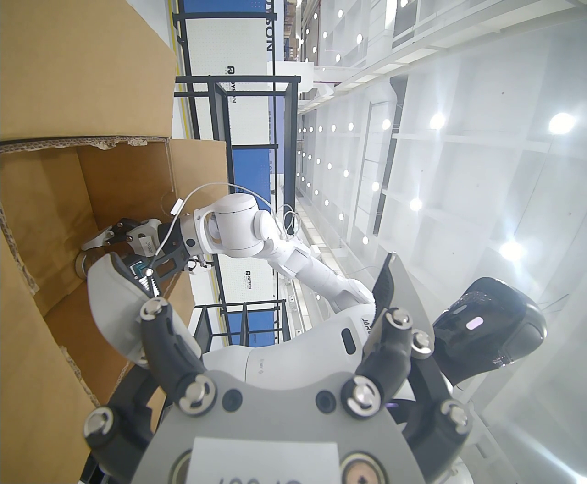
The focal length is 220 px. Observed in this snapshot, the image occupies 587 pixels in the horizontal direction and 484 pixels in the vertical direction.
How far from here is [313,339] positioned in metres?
0.561

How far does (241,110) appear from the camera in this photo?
8.938 feet

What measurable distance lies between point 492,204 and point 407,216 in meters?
1.520

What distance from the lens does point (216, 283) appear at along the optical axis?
376.5 centimetres

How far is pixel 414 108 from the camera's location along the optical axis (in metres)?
4.157

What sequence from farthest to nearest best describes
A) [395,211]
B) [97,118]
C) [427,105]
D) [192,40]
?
[395,211] → [427,105] → [192,40] → [97,118]

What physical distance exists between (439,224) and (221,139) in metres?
4.355

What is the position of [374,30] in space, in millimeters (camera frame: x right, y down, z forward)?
(1863, -4283, 4046)

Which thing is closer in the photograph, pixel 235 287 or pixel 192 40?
pixel 192 40

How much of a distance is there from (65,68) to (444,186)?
4901 mm

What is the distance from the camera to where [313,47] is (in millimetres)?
5751

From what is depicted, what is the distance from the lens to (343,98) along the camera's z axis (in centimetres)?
597.6

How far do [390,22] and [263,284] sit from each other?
545.5cm

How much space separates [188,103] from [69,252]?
311.4 cm

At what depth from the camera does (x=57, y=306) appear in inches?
11.72

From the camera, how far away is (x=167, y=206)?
37.9 cm

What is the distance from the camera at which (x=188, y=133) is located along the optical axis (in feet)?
9.373

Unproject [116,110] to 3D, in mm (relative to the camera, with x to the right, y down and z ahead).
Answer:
(-152, -126, 193)

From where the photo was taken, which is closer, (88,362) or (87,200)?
(88,362)

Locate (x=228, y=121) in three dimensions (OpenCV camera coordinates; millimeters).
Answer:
(-293, -701, 1214)

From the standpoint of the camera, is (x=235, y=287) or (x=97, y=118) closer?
(x=97, y=118)

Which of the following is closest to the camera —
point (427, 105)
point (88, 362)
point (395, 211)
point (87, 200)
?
point (88, 362)

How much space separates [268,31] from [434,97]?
325.5 cm
